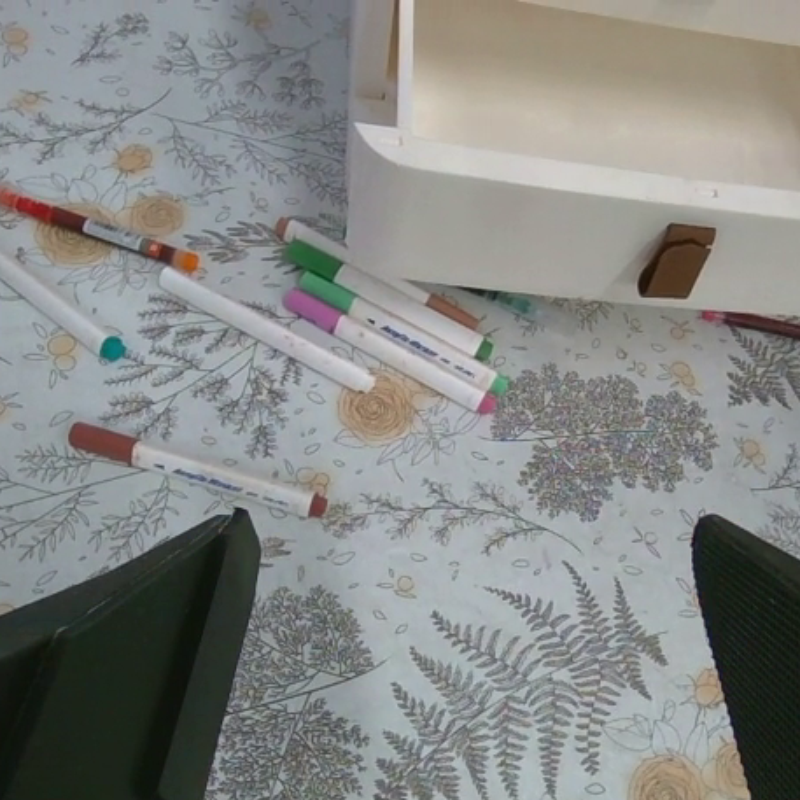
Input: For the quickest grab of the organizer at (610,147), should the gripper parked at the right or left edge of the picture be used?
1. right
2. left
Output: 1. right
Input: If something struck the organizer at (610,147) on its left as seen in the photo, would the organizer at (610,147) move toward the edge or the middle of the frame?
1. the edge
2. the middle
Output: 1. the edge
